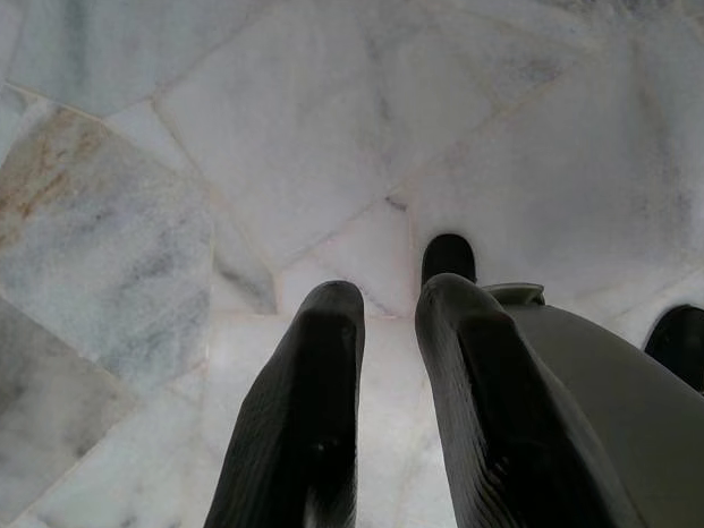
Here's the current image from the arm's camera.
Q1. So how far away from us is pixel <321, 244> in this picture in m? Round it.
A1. 0.65 meters

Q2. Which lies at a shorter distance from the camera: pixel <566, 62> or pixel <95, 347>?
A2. pixel <566, 62>

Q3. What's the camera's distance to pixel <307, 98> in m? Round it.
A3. 0.64 meters

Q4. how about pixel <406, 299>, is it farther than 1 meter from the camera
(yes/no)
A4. no

